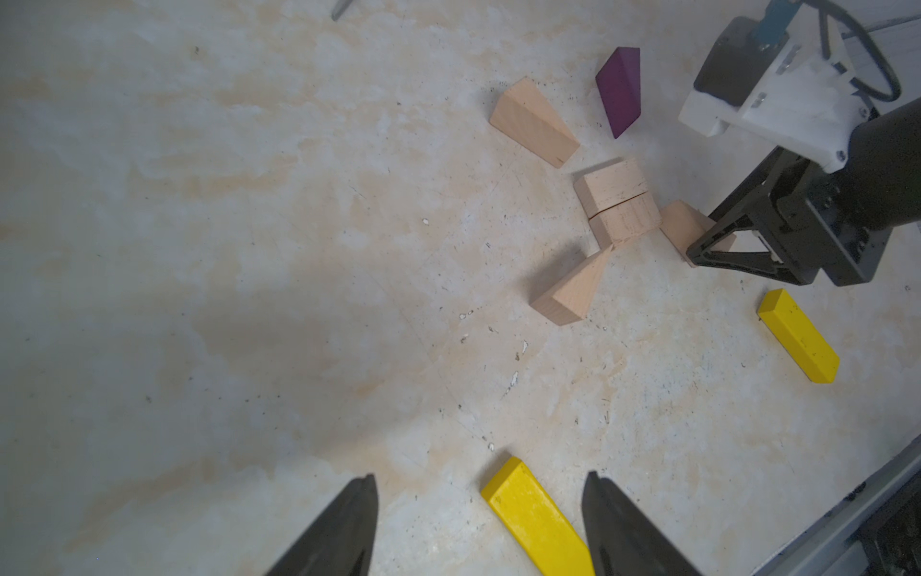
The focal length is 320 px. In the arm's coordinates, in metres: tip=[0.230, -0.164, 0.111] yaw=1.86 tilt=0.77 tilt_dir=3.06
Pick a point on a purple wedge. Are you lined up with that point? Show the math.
Purple wedge: at (618, 90)
Where the gripper would land if it went straight down: (410, 431)
Error right in the image ≈ 0.155 m
Error up in the image ≈ 0.241 m
Image right, in the arm's axes = (cos(yaw), sin(yaw)) = (cos(1.86), sin(1.86)) = (-0.285, 0.958)
Image up, in the arm's axes = (-sin(yaw), cos(yaw)) = (-0.958, -0.285)
Move = error right × image right + error up × image up = 0.155 × (-0.285, 0.958) + 0.241 × (-0.958, -0.285) = (-0.275, 0.080) m
New position = tip + move = (0.230, -0.164) + (-0.275, 0.080) = (-0.045, -0.084) m
Length of the move = √((-0.275)² + 0.080²) = 0.286 m
Lined up (within 0.02 m)? 0.286 ≥ 0.02, so no
